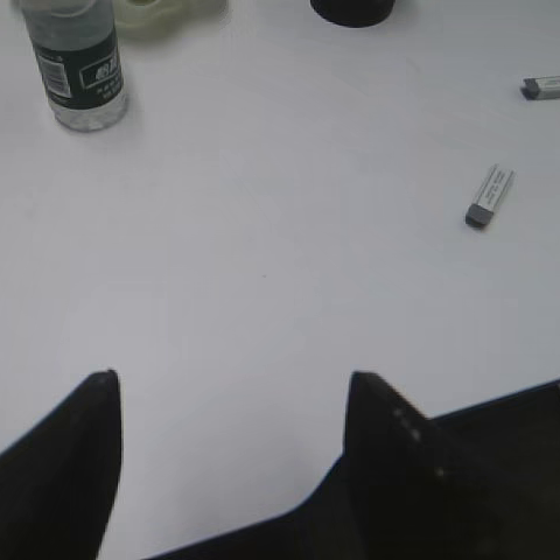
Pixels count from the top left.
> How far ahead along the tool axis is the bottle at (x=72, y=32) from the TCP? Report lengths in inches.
11.5
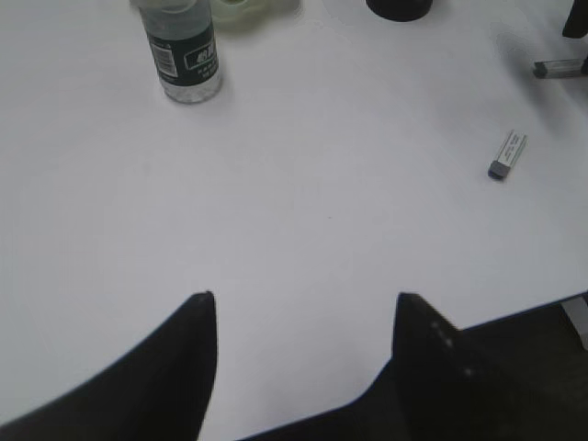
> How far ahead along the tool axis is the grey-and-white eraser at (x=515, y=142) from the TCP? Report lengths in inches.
12.1
